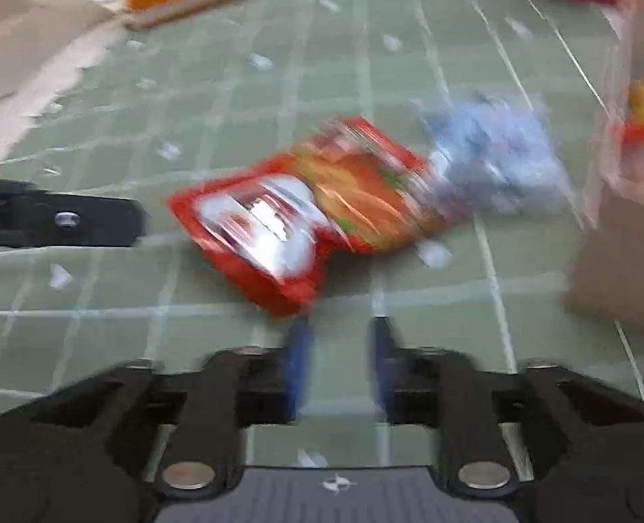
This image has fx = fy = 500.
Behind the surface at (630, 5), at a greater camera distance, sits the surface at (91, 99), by 165 mm.
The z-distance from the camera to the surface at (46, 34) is 470 mm.
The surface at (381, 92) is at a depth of 308 mm.
